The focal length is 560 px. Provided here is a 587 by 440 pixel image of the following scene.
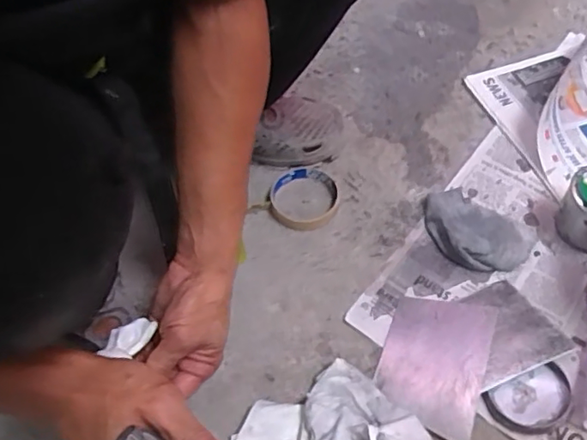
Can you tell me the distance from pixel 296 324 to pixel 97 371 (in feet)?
0.875

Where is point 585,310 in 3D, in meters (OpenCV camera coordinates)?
(0.305, 0.095, 0.585)

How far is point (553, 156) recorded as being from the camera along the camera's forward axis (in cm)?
68.5

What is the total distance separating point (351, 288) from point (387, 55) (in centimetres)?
38.0

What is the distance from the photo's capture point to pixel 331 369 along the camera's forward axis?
0.542 m

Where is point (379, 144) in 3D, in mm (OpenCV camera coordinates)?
(113, -99, 729)

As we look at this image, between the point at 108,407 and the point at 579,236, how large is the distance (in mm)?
514

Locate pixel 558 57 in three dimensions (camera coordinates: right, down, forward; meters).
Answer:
(0.376, -0.231, 0.783)

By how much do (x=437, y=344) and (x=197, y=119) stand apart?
0.329 meters

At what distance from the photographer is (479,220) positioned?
0.615 meters

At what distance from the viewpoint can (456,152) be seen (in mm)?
712

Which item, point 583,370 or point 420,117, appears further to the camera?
point 420,117

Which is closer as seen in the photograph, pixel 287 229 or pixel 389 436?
pixel 389 436

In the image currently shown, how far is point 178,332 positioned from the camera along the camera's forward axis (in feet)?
1.425

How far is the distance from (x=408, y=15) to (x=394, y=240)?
402 millimetres

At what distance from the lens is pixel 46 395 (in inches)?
14.01

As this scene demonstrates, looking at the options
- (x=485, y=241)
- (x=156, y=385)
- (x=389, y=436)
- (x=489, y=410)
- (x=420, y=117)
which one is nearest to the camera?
(x=156, y=385)

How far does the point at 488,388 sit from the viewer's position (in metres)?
0.538

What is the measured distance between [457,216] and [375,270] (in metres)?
0.109

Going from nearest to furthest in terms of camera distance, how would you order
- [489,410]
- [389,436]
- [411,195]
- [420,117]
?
1. [389,436]
2. [489,410]
3. [411,195]
4. [420,117]

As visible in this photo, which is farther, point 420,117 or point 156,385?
point 420,117

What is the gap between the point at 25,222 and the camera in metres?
0.335

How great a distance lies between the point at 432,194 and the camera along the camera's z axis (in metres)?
0.656
